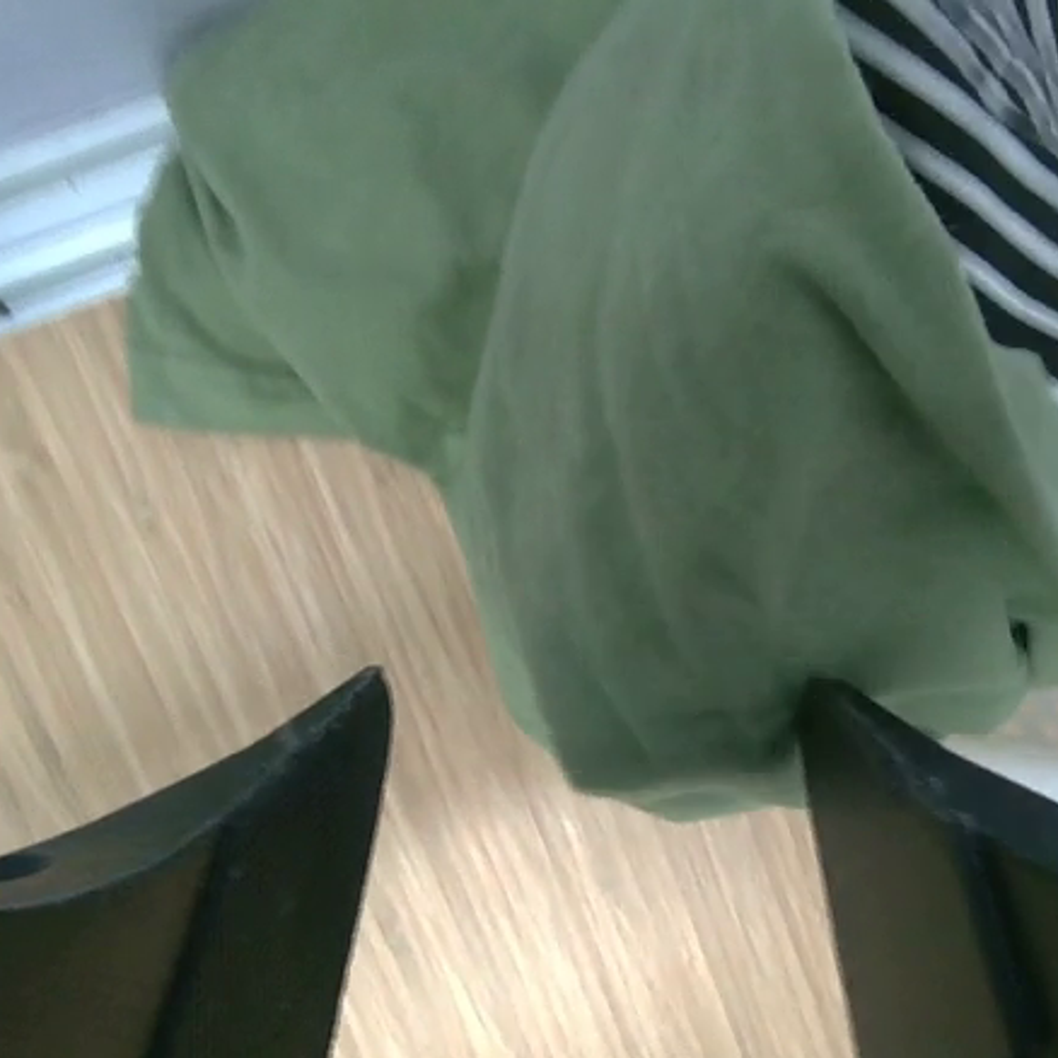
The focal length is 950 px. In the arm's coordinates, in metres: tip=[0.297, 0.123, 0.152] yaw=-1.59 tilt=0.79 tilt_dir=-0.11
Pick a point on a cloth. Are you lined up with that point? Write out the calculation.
Cloth: pixel (1025, 131)
Going straight down, the gripper lands at: (601, 700)
Gap right in the image ≈ 0.074 m
Gap up in the image ≈ 0.095 m
Image right, in the arm's axes = (cos(yaw), sin(yaw)) = (cos(-1.59), sin(-1.59)) = (-0.019, -1.000)
Image up, in the arm's axes = (-sin(yaw), cos(yaw)) = (1.000, -0.019)
Move = gap right · image right + gap up · image up = 0.074 · (-0.019, -1.000) + 0.095 · (1.000, -0.019) = (0.094, -0.076) m
New position = tip + move = (0.297, 0.123) + (0.094, -0.076) = (0.391, 0.047) m
Distance to move = √(0.094² + (-0.076)²) = 0.121 m
Lined up (within 0.02 m)? 0.121 ≥ 0.02, so no
